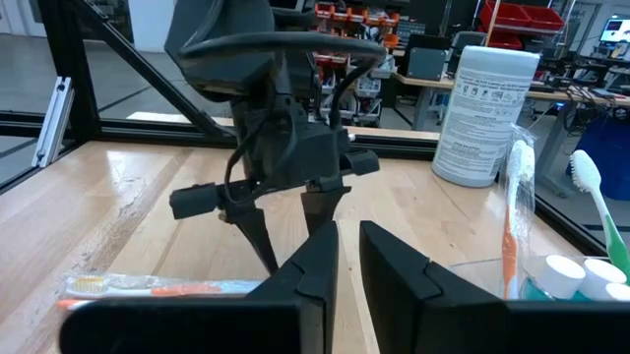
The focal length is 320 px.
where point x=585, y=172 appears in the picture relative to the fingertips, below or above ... Above
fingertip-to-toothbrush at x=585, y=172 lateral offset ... Right 203 millimeters
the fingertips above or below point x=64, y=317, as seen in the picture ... Above
